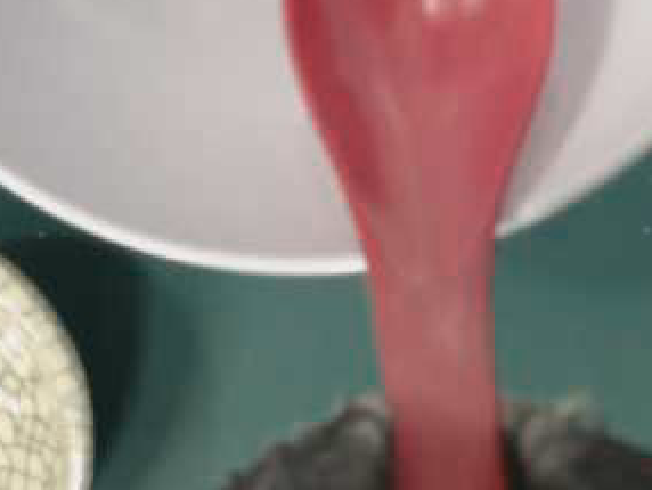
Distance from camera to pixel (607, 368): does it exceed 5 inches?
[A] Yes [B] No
A
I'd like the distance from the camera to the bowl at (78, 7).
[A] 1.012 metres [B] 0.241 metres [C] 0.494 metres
B
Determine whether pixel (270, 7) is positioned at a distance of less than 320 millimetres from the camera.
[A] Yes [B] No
A
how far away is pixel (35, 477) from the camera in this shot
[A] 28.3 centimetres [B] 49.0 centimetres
A
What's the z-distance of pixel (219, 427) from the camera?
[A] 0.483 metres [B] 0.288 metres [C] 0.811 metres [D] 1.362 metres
B
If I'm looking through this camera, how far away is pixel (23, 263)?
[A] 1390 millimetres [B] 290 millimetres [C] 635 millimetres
B
